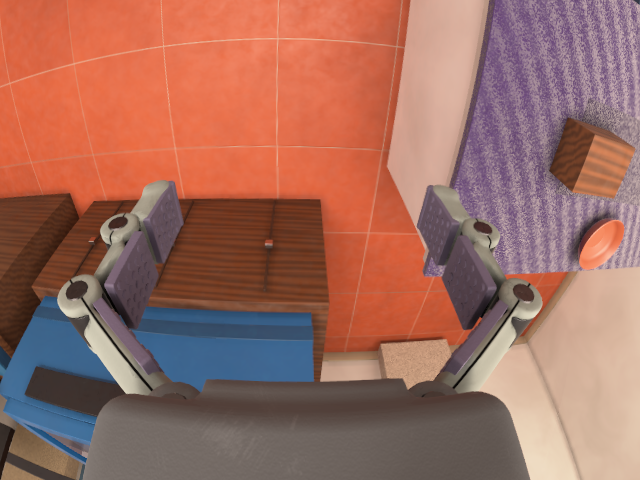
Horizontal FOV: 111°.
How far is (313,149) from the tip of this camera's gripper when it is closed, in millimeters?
1115

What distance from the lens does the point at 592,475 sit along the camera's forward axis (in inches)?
45.55

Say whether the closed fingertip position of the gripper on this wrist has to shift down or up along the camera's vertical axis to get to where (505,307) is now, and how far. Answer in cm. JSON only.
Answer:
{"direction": "down", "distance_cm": 3.6}

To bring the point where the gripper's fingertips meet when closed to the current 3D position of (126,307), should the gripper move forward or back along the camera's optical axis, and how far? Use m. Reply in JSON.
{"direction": "back", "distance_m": 0.050}

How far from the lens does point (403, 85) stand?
0.962 metres

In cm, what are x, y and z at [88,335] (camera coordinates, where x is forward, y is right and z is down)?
(7.6, -6.6, 2.7)

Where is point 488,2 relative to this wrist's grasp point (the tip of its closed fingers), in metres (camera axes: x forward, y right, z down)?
(0.282, 0.303, -0.399)

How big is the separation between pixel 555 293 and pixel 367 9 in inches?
82.33

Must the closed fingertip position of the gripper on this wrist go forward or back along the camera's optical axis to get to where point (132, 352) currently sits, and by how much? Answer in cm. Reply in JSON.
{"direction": "back", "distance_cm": 7.2}

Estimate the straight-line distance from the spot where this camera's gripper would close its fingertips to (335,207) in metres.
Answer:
1.244

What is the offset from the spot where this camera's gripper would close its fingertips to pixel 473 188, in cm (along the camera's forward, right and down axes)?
(48.2, 32.1, -8.9)

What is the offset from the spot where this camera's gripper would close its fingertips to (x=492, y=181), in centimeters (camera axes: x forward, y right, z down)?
(47.2, 36.3, -10.4)

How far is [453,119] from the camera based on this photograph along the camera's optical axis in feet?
2.103

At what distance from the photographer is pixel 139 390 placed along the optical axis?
0.213ft

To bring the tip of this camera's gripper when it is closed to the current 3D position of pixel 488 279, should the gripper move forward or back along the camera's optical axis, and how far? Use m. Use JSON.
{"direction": "back", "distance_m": 0.047}

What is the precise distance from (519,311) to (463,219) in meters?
0.044

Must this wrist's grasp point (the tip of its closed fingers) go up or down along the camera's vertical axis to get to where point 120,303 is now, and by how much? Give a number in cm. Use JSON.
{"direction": "down", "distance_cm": 3.6}

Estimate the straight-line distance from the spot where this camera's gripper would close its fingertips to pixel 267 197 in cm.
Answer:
121.7

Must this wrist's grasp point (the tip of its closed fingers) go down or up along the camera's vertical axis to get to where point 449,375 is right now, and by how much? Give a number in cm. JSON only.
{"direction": "down", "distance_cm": 5.0}

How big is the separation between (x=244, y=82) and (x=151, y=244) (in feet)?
3.551
